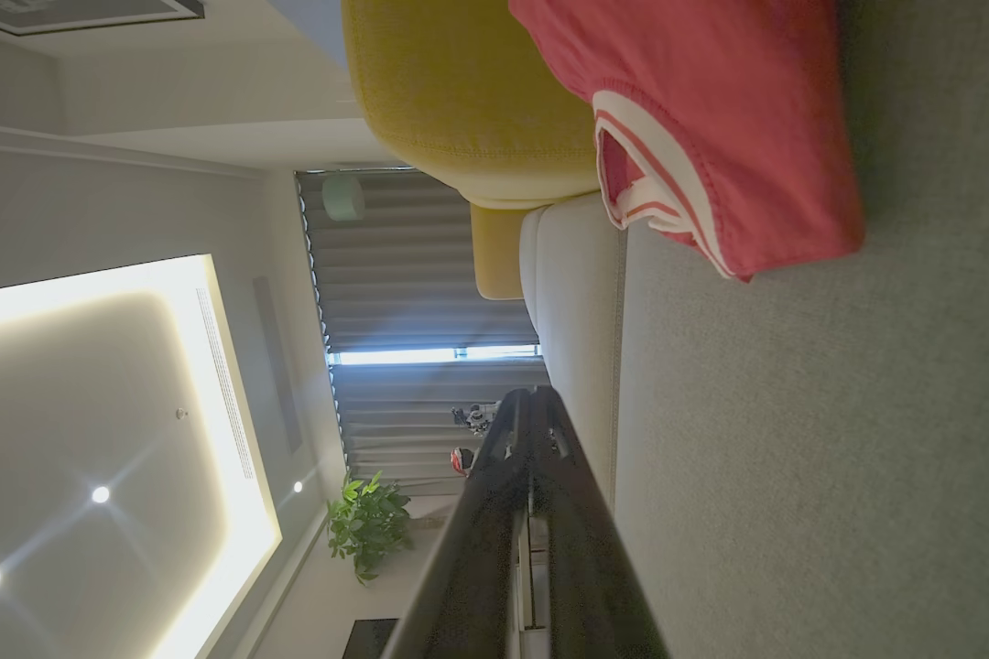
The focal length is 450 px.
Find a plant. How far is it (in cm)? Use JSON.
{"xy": [365, 515], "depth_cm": 354.3}
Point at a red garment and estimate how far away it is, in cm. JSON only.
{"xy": [703, 76], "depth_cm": 14.6}
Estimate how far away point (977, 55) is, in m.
0.104
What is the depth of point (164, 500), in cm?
261.6
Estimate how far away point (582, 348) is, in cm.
76.4
